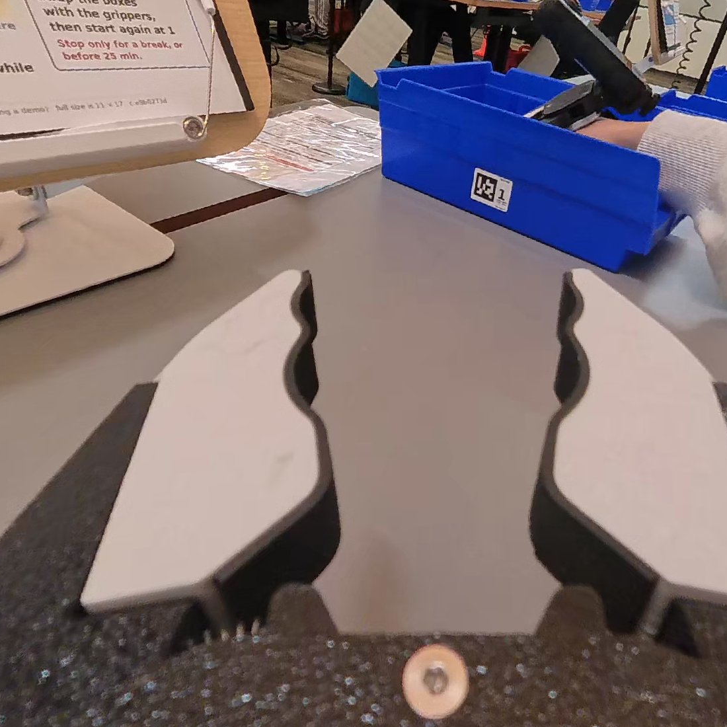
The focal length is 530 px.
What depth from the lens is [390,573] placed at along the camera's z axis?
0.22 metres

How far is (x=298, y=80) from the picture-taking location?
3.88 meters

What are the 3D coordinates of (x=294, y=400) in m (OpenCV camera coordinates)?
(-0.010, 0.005, 0.089)

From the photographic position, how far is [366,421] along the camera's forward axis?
278 millimetres

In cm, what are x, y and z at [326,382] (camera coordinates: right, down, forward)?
(-1.6, 0.9, 29.9)

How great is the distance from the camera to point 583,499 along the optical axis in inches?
2.69

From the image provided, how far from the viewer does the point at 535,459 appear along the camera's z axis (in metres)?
0.26

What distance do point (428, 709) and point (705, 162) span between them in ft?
1.43

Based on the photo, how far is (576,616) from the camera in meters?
0.06

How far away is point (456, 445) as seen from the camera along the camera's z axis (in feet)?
0.88

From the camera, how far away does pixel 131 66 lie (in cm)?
28.7

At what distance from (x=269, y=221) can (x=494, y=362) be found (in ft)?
0.76

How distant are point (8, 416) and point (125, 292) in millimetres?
107

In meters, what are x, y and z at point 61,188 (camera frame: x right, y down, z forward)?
(-0.232, -0.142, 0.452)

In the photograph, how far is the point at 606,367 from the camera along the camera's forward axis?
0.286 feet
